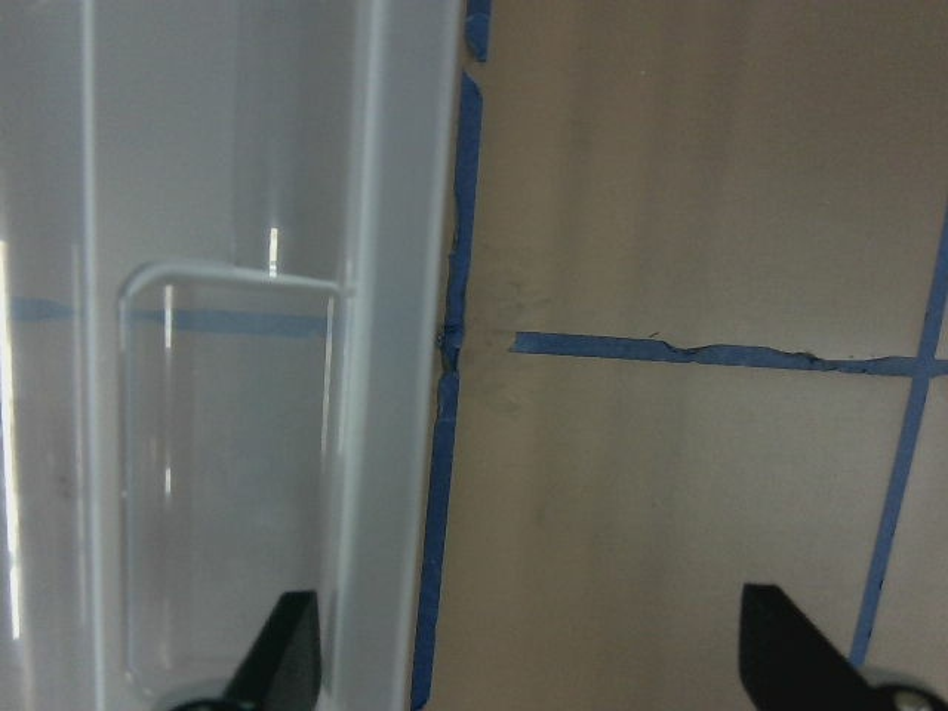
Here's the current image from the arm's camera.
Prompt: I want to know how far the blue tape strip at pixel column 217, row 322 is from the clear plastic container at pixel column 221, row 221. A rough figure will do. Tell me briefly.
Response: Roughly 0.04 m.

